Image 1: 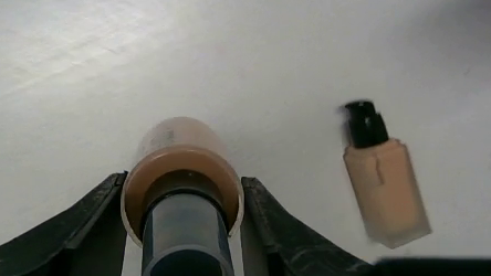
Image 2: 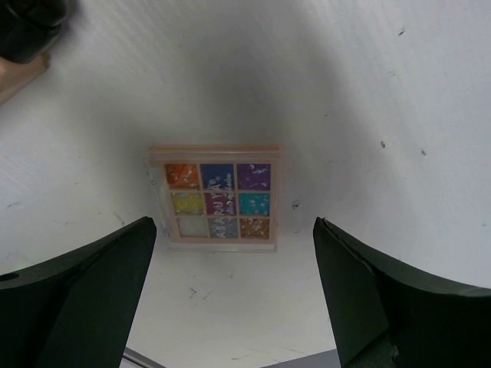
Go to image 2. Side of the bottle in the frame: left.
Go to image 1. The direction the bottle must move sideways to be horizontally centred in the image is left.
